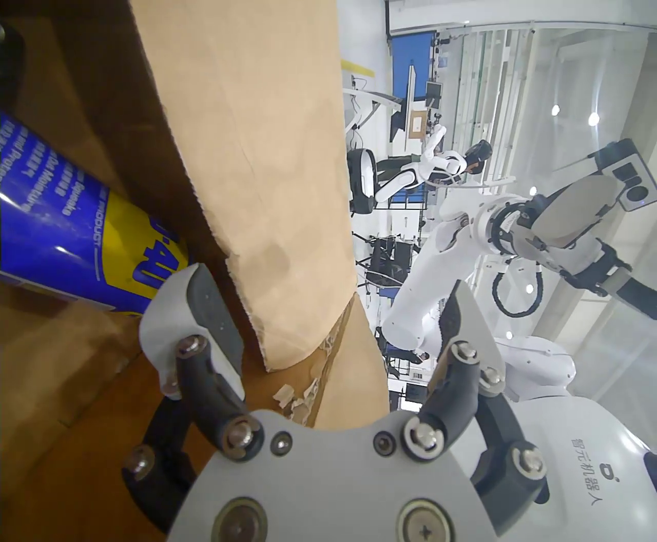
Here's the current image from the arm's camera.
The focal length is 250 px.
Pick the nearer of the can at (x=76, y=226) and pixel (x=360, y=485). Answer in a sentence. Pixel (x=360, y=485) is the nearer one.
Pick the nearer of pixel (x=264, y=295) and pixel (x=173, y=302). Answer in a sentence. Pixel (x=173, y=302) is the nearer one.
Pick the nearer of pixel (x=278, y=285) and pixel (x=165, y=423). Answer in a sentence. Pixel (x=165, y=423) is the nearer one.
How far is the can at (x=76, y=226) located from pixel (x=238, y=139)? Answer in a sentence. They're about 8.4 cm apart.
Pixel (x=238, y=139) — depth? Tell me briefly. Roughly 9.8 cm from the viewpoint.
